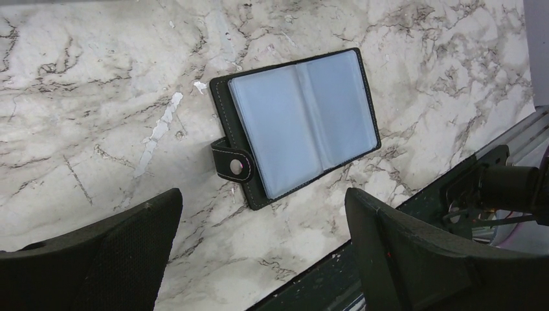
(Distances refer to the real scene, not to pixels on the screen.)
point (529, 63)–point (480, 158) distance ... 10.8 in.
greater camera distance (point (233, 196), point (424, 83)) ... Point (424, 83).
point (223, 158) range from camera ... 7.2 in.
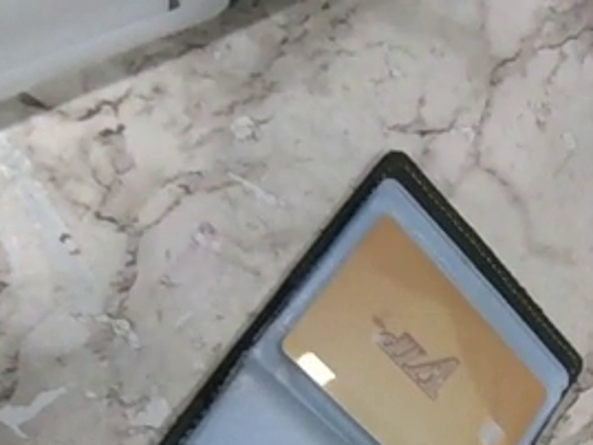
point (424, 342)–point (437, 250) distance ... 1.2 in.
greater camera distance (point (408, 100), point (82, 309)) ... Point (408, 100).
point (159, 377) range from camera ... 10.1 in.
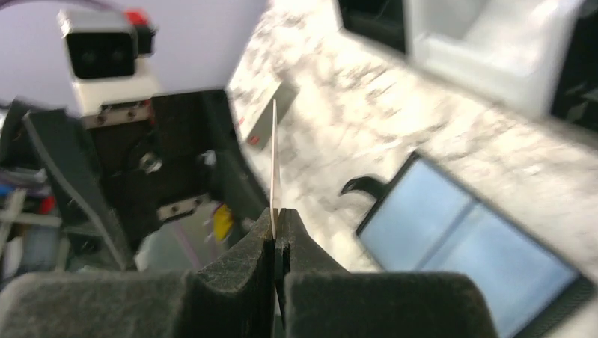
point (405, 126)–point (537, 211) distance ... 5.3 in.
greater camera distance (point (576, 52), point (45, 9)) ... Point (45, 9).
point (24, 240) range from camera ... 80.8 in.
